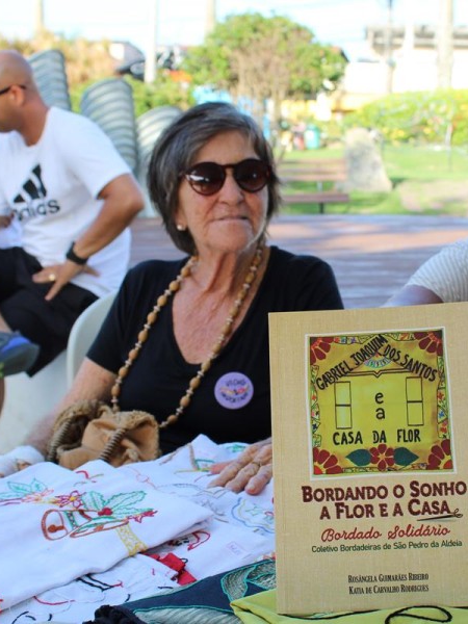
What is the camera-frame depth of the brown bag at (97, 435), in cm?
250.4
